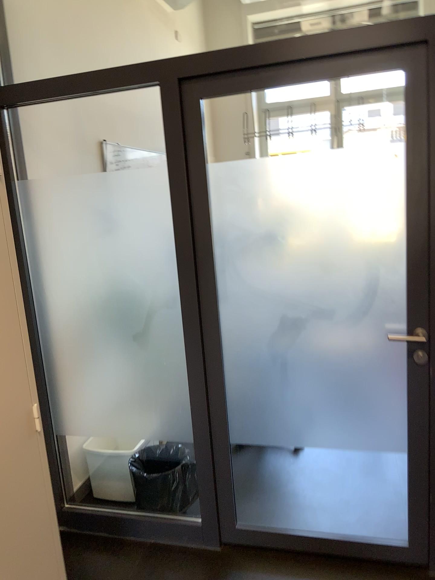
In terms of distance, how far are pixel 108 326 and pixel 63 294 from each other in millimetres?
269

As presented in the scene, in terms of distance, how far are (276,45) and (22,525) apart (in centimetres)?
183

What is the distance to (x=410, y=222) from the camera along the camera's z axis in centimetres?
177

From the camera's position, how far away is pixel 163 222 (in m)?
2.05

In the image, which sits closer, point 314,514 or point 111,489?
point 314,514

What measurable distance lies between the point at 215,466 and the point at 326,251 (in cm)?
110

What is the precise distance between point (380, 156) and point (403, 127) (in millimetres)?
123

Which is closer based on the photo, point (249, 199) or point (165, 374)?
point (249, 199)

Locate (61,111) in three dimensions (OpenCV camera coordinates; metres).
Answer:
(-0.85, -0.94, 2.64)

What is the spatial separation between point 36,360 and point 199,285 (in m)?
0.75

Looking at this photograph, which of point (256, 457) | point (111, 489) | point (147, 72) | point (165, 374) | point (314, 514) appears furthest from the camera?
point (256, 457)

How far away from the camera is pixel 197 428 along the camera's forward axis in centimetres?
218

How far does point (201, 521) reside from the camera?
2.27 m

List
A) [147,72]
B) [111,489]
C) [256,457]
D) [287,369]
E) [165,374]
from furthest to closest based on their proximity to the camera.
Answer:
[256,457] > [111,489] > [165,374] > [287,369] > [147,72]

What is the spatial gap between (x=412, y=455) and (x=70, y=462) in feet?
5.80

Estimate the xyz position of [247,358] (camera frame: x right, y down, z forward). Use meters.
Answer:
(0.13, 0.32, 2.10)

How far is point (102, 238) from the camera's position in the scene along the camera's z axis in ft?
7.01

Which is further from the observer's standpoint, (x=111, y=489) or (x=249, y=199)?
(x=111, y=489)

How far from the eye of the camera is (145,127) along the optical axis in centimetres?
345

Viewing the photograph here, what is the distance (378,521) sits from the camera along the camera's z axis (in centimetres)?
229

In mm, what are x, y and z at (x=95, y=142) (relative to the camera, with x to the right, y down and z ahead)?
(-738, -857, 2941)

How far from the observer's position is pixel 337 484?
102 inches

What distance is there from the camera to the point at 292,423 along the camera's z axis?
2.09 meters
